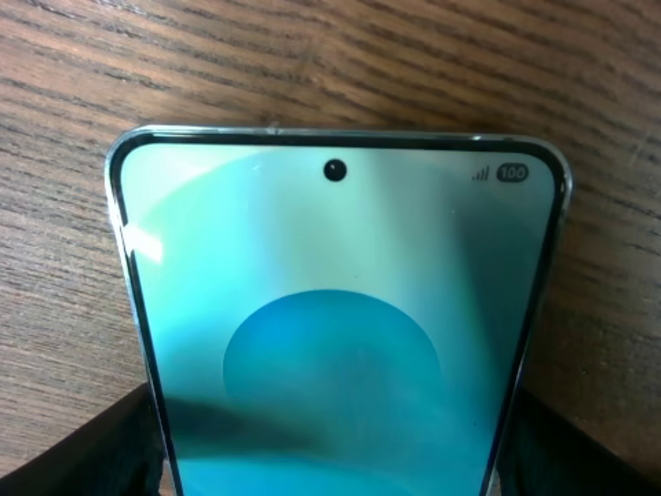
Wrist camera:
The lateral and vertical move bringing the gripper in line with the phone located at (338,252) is 0.0 inches right and 1.6 inches up.
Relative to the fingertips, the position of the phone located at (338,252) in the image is higher.
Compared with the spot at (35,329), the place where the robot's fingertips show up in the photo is lower.
